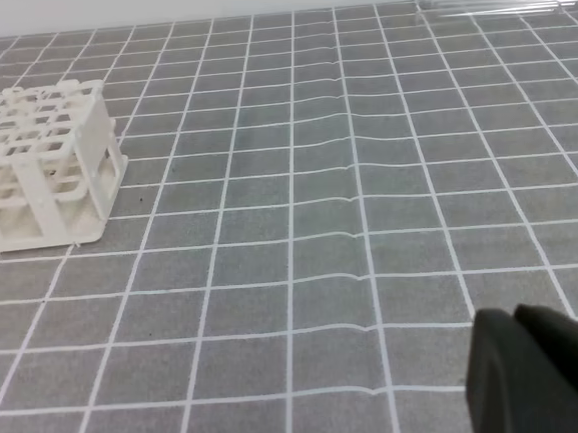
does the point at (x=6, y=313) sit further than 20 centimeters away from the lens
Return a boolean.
True
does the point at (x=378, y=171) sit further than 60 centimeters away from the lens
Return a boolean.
False
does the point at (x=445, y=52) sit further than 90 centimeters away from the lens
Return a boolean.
False
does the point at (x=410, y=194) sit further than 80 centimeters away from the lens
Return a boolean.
False
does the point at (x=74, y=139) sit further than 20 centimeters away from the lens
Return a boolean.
True
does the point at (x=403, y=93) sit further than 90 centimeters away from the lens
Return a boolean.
False
